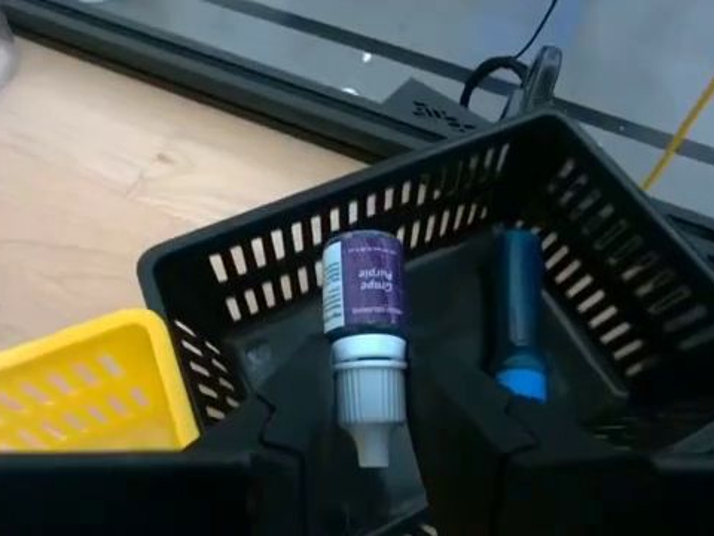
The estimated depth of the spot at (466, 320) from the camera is 19.3 centimeters.
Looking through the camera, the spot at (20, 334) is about 17.2 centimeters away.
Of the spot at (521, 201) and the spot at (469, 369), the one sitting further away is the spot at (521, 201).
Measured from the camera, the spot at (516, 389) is 16.5 centimeters away.
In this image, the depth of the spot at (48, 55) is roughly 24.1 centimeters.
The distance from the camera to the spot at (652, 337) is 17.1 centimeters.
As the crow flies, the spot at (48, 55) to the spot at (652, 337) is 30.5 centimeters.
